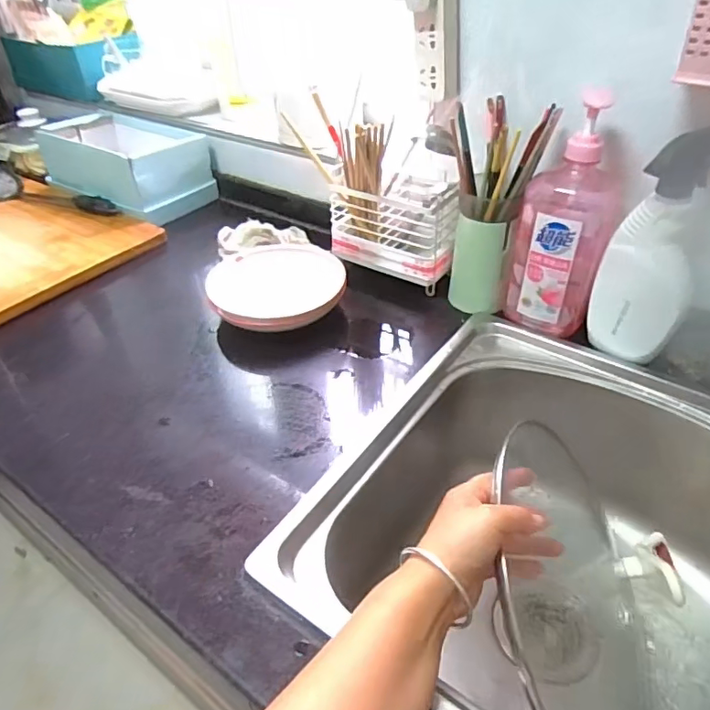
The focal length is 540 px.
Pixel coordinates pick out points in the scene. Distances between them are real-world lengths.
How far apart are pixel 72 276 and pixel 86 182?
0.252 m

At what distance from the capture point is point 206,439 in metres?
0.538

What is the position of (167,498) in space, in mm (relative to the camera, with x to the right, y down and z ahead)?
(-170, 130, 486)

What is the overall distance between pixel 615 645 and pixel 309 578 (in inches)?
13.33

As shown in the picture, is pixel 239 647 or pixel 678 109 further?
pixel 678 109

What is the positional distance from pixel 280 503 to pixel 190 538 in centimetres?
8.0

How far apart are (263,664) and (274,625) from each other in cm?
2.7

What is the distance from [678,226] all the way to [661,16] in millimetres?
189

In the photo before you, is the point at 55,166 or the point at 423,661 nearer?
the point at 423,661

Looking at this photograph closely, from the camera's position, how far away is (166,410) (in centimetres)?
56.6

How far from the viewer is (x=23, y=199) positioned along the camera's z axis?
3.033 ft

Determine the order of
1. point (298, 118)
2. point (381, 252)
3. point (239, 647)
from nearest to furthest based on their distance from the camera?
point (239, 647)
point (381, 252)
point (298, 118)

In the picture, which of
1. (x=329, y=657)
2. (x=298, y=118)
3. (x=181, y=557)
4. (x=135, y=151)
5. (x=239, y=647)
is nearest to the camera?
(x=329, y=657)

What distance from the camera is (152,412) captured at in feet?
1.852

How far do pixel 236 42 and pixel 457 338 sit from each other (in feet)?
1.684

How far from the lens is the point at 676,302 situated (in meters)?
0.537

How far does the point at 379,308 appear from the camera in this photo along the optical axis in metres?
0.701

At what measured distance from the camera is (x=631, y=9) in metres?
0.497

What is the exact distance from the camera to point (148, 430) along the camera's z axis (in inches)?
21.59

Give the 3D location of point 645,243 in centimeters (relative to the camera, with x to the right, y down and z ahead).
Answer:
(28.4, -10.9, 52.4)

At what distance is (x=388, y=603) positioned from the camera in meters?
0.346

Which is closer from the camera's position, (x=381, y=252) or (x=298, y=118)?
(x=381, y=252)

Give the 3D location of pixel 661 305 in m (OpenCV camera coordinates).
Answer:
(0.312, -0.051, 0.546)
